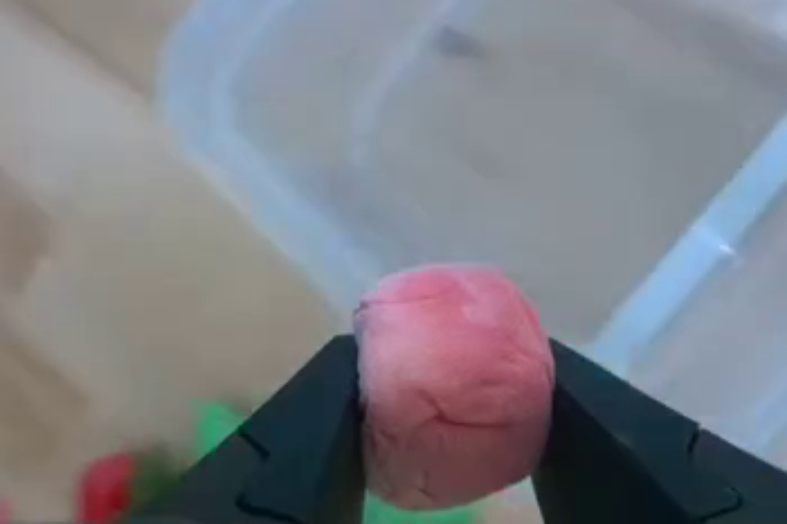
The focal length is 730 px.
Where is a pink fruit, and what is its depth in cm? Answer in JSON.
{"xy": [450, 383], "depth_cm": 8.5}
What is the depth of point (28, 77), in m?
0.27
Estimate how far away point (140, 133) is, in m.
0.26
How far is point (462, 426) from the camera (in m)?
0.09
